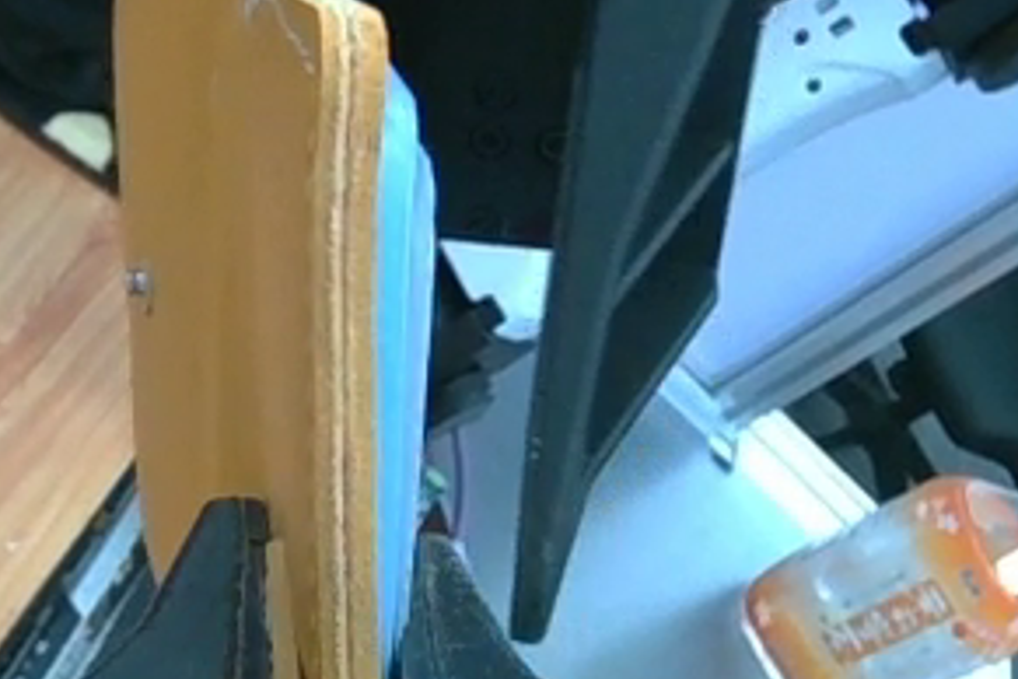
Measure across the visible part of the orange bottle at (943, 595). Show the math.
Actual size ≈ 9.4 cm
Endpoints: (891, 501), (981, 663)
Size in the image = √((981 − 891)² + (663 − 501)²) = 185 px
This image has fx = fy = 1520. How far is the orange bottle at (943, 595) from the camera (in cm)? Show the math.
Depth = focal length × actual size ÷ size in the image = 1520 × 9.4 ÷ 185 = 77.2 cm
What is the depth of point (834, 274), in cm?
91.0
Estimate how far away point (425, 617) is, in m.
0.112
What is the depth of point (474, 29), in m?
0.212
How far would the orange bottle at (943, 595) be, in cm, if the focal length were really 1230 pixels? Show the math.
Depth = focal length × actual size ÷ size in the image = 1230 × 9.4 ÷ 185 = 62.5 cm
